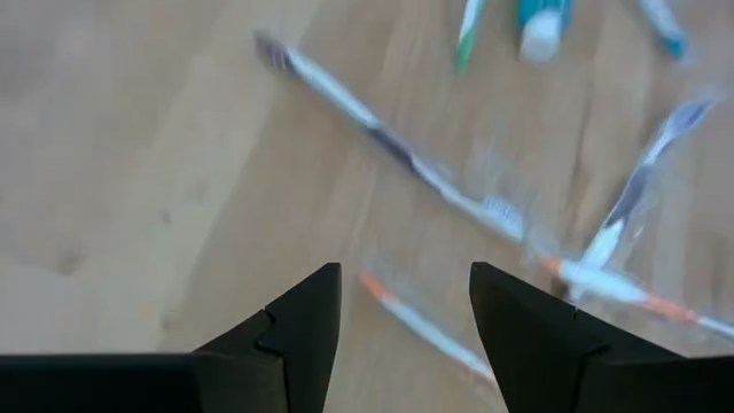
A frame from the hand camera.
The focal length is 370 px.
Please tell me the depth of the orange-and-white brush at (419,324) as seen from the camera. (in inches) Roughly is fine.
7 inches
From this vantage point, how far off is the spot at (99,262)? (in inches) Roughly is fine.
7 inches
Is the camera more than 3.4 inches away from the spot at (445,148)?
yep
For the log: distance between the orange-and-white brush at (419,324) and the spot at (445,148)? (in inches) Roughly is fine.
4 inches
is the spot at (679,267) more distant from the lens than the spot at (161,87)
yep
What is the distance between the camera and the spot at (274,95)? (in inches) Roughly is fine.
8 inches
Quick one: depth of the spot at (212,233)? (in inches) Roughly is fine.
7 inches
